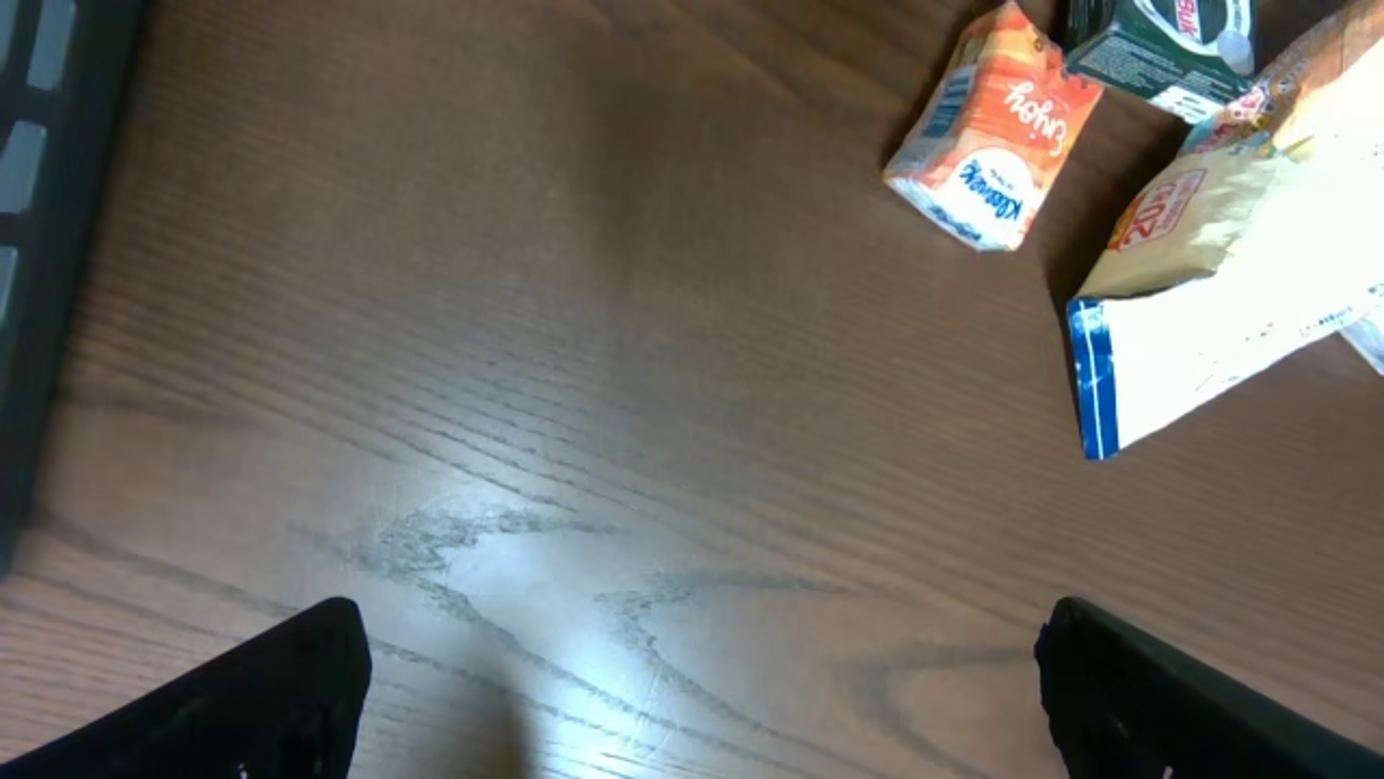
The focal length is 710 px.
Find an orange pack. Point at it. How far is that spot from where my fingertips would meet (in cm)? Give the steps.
Where the fingertips would meet: pixel (689, 640), depth: about 9.5 cm
Orange pack: pixel (974, 169), depth: about 24.7 cm
Ahead = object depth - fingertip depth = 24.7 - 9.5 = 15.2 cm
Right of the fingertips: about 9.9 cm
Down from the fingertips: about -11.2 cm
Distance = sqrt(ahead^2 + right^2 + down^2) = sqrt(15.2^2 + 9.9^2 + (-11.2)^2) = 21.3 cm
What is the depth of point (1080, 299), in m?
0.277
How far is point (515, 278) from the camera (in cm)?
26.3
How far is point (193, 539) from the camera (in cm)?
26.0
